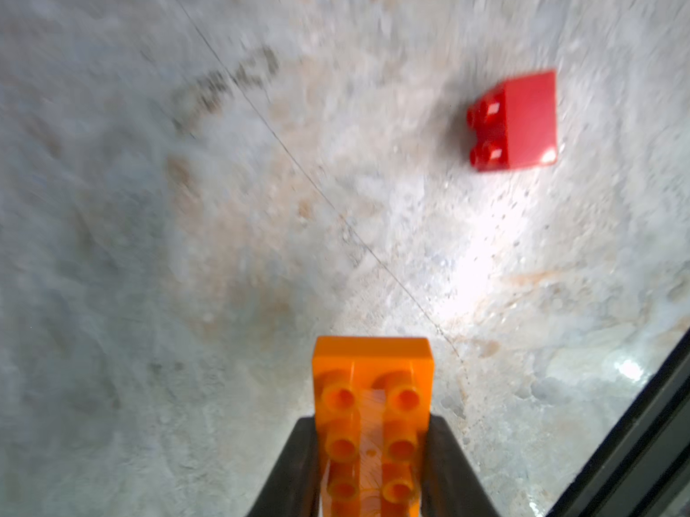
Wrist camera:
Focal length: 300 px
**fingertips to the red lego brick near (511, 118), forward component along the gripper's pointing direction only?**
0.061 m.

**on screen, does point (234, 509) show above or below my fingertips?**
Below.

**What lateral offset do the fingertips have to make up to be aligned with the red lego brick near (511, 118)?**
Right 0.054 m.

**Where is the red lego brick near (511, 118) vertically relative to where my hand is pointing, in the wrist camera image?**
Up 0.082 m.

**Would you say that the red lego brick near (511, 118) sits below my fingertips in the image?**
No.

